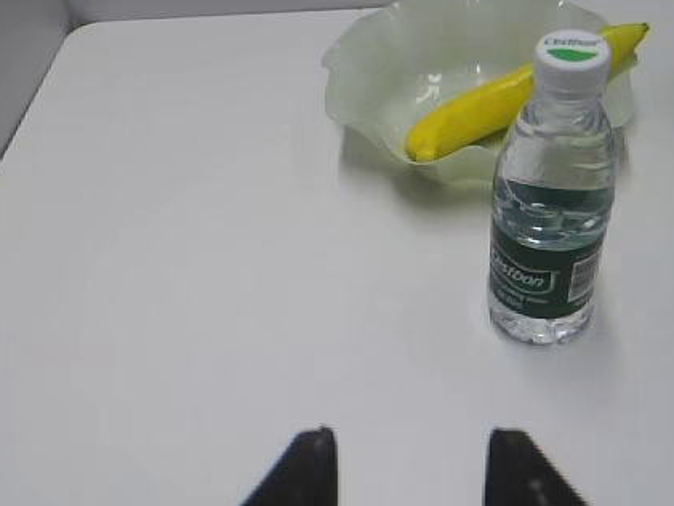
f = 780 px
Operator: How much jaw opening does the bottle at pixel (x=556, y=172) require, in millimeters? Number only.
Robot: 55
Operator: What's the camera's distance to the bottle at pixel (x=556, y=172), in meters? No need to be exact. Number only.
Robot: 0.35
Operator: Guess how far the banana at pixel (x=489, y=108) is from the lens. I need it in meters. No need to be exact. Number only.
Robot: 0.54
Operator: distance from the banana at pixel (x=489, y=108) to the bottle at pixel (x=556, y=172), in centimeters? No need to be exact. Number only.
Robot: 20
